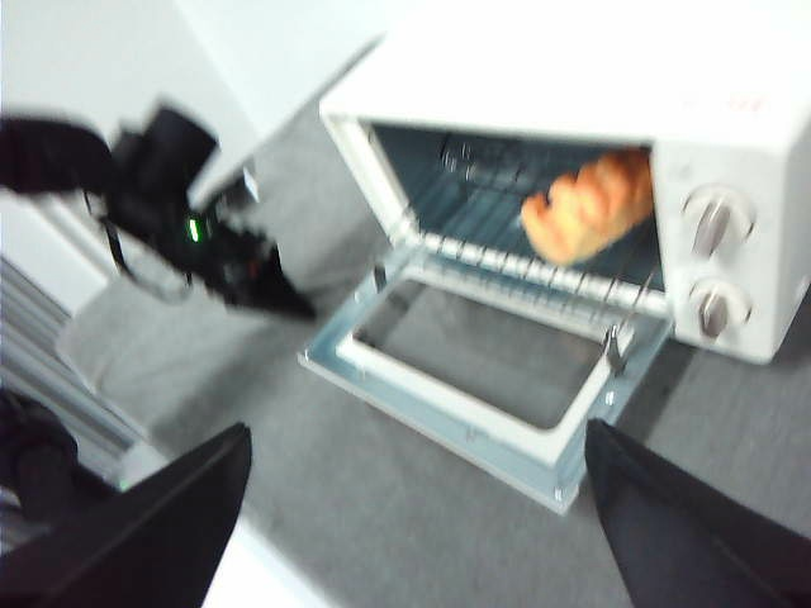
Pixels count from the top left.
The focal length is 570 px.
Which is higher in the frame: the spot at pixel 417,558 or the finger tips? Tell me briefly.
In the frame, the finger tips appear higher than the spot at pixel 417,558.
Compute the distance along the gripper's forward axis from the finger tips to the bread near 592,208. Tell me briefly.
29.3 cm or so.
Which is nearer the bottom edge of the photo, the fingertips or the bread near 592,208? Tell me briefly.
The fingertips are nearer the bottom of the photo than the bread near 592,208.
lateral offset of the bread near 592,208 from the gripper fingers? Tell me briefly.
About 12.3 cm to the right.
